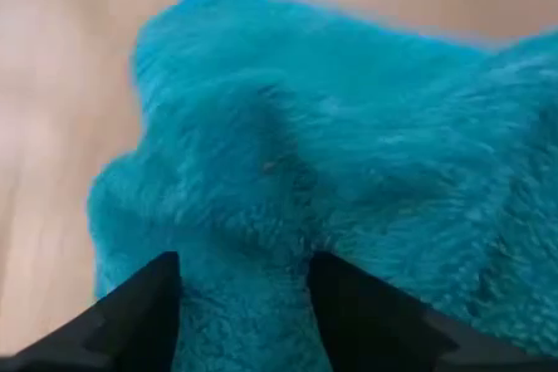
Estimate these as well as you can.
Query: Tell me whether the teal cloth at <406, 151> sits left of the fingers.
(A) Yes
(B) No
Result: (B)
